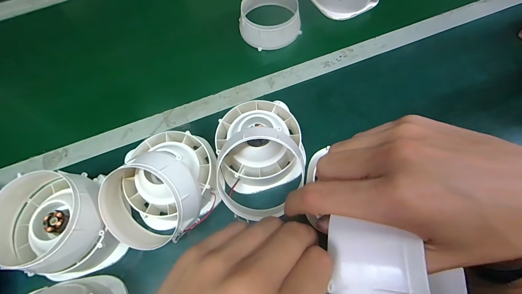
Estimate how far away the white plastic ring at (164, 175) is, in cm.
34.3
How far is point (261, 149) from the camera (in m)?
0.360
